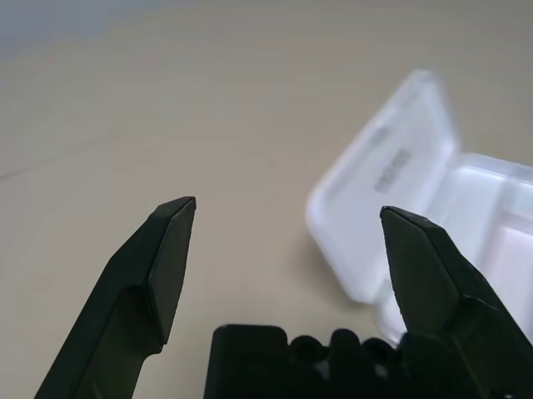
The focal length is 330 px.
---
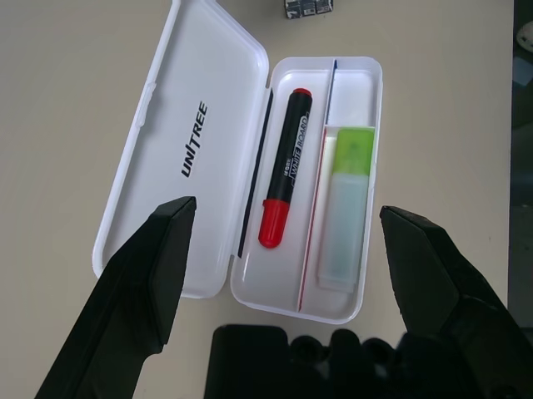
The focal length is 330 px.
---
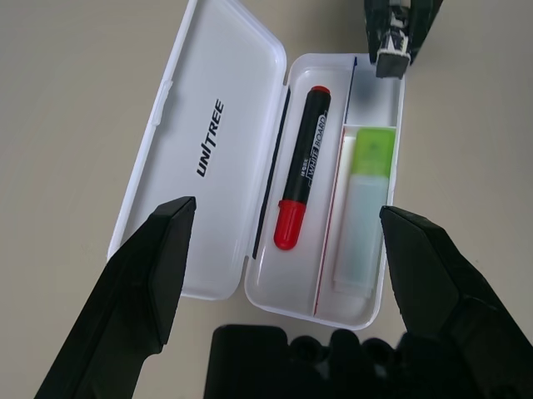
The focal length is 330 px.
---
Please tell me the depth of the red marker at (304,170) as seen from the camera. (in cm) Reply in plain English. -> The photo places the red marker at (304,170) at a depth of 23.2 centimetres.
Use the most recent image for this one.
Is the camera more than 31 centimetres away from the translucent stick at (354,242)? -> Nope
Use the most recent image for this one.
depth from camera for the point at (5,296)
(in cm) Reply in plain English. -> From the lens, the point at (5,296) is about 27.8 centimetres away.
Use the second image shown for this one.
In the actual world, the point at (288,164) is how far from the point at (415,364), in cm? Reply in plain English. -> The actual distance between the point at (288,164) and the point at (415,364) is close to 18.7 centimetres.
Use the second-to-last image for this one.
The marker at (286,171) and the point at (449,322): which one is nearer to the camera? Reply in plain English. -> Between the marker at (286,171) and the point at (449,322), the one that comes first in depth is the point at (449,322).
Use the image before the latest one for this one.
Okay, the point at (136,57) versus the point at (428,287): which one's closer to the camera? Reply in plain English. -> Weighing the point at (136,57) against the point at (428,287) for camera distance, the nearer is the point at (428,287).
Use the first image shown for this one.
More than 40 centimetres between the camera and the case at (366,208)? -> Nope
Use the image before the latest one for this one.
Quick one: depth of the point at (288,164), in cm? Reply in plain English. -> The distance between the camera and the point at (288,164) comes out to 23.9 centimetres.
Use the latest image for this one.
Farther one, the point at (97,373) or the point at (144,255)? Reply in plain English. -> Between the point at (97,373) and the point at (144,255), the one lying at greater depth is the point at (144,255).
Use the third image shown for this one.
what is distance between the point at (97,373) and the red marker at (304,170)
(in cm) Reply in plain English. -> A string stretched from the point at (97,373) to the red marker at (304,170) would measure 18.7 centimetres.
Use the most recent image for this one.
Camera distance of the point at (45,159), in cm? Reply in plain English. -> The distance between the lens and the point at (45,159) is 31.6 centimetres.
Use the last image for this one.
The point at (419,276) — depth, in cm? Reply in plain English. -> The point at (419,276) lies at roughly 9.3 centimetres from the camera.
